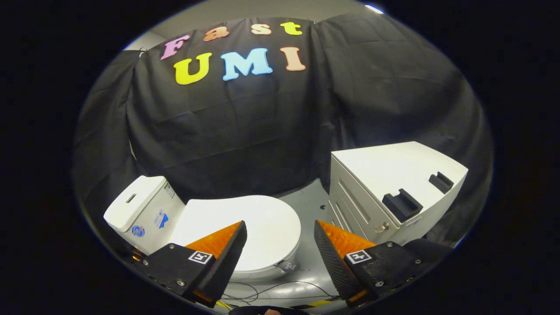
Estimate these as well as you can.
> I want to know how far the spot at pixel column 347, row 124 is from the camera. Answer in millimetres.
about 911 mm
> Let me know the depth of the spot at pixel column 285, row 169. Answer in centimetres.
about 119.4 cm
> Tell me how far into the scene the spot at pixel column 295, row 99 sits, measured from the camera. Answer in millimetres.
about 979 mm
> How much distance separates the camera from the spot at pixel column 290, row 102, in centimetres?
about 98.0 cm
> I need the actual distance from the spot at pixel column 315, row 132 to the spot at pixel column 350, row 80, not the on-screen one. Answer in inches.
about 22.3 in
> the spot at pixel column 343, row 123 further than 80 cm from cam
yes
